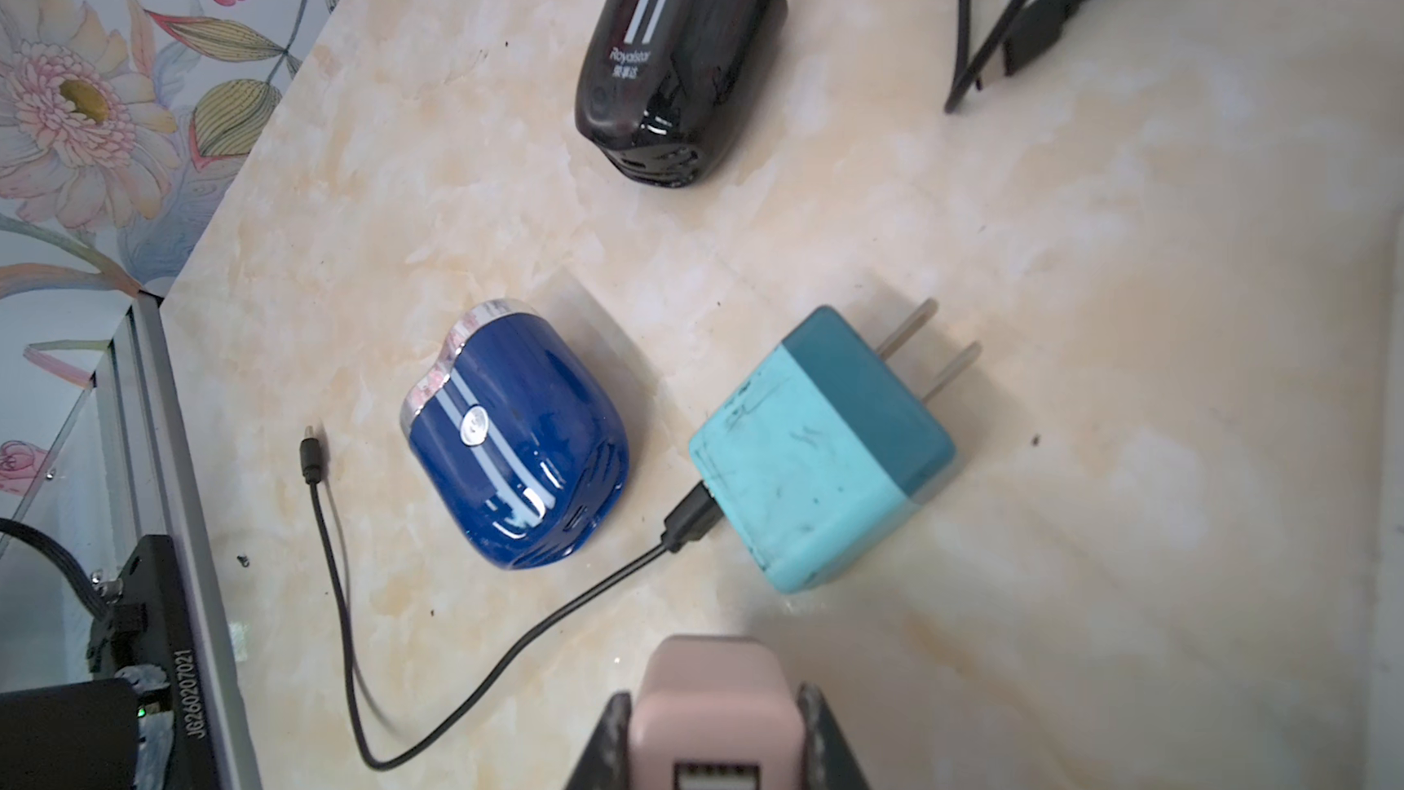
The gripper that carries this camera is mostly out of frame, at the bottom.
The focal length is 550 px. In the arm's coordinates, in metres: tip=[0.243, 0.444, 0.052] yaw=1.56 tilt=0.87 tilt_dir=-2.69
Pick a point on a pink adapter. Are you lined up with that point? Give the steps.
Pink adapter: at (710, 763)
Spot straight below the gripper: (711, 731)
Offset right in the image ≈ 0.010 m
Offset up in the image ≈ 0.001 m
Image right, in the arm's axes = (cos(yaw), sin(yaw)) = (cos(1.56), sin(1.56)) = (0.011, 1.000)
Image up, in the arm's axes = (-sin(yaw), cos(yaw)) = (-1.000, 0.011)
Move = offset right × image right + offset up × image up = 0.010 × (0.011, 1.000) + 0.001 × (-1.000, 0.011) = (-0.001, 0.010) m
New position = tip + move = (0.243, 0.444) + (-0.001, 0.010) = (0.242, 0.454) m
Length of the move = √((-0.001)² + 0.010²) = 0.010 m
Lined up (within 0.02 m)? 0.010 < 0.02, so yes
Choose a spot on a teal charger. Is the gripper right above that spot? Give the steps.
Teal charger: at (826, 448)
Spot straight below the gripper: (711, 731)
Offset right in the image ≈ 0.019 m
Offset up in the image ≈ 0.047 m
Image right, in the arm's axes = (cos(yaw), sin(yaw)) = (cos(1.56), sin(1.56)) = (0.011, 1.000)
Image up, in the arm's axes = (-sin(yaw), cos(yaw)) = (-1.000, 0.011)
Move = offset right × image right + offset up × image up = 0.019 × (0.011, 1.000) + 0.047 × (-1.000, 0.011) = (-0.047, 0.020) m
New position = tip + move = (0.243, 0.444) + (-0.047, 0.020) = (0.196, 0.464) m
Length of the move = √((-0.047)² + 0.020²) = 0.051 m
Lined up (within 0.02 m)? 0.051 ≥ 0.02, so no
